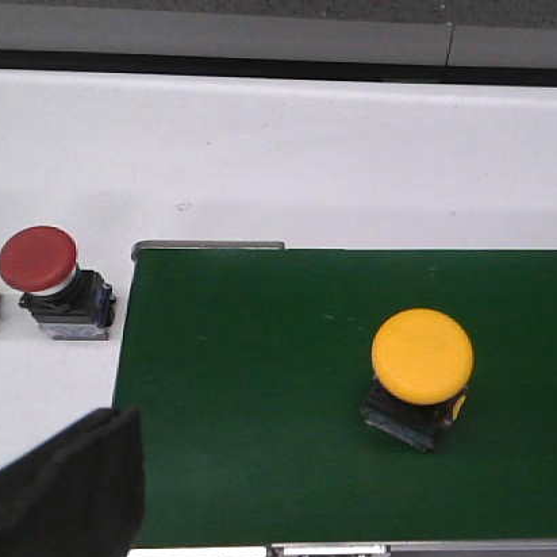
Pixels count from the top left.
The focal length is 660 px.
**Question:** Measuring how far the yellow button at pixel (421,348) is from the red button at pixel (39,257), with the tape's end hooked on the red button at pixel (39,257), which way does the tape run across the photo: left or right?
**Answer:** right

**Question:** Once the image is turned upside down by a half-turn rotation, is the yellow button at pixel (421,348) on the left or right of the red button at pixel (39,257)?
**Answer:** left

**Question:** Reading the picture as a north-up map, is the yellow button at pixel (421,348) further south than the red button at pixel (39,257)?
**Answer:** yes

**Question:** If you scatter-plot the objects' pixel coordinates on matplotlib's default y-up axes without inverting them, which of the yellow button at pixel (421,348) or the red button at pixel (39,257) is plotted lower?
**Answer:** the red button

